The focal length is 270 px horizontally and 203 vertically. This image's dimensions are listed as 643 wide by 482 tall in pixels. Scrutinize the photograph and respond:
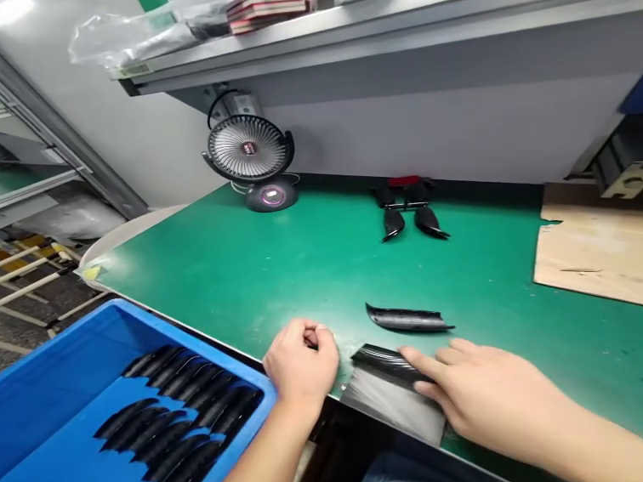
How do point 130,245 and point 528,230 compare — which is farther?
point 130,245

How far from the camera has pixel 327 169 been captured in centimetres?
79.5

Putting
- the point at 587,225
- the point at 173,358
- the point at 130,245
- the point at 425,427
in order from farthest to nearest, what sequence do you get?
the point at 130,245 > the point at 173,358 > the point at 587,225 > the point at 425,427

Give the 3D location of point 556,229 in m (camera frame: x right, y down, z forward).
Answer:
(0.398, -0.024, 0.479)

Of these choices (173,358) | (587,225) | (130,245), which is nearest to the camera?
(587,225)

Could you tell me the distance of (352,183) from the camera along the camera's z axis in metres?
0.742

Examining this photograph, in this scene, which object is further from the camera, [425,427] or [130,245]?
[130,245]

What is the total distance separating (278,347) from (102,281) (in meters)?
0.486

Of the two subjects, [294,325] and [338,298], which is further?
[338,298]

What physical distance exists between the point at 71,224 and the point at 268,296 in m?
2.305

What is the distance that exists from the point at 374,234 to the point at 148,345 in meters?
0.586

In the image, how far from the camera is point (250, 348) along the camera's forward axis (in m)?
0.363

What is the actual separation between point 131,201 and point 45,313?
1.237 meters

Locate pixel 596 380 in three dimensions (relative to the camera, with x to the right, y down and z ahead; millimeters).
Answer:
(285, 191, 283)

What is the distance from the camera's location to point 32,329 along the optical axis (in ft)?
5.624

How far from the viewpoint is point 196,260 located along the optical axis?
22.30 inches

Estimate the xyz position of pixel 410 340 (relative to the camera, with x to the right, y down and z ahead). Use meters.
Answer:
(0.112, 0.166, 0.337)

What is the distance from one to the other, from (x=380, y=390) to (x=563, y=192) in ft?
2.000

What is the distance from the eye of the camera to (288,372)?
28.3 cm

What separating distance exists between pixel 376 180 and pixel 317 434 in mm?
748

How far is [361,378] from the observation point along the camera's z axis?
299 mm

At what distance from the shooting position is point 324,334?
32.0 cm

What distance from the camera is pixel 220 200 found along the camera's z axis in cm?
79.1
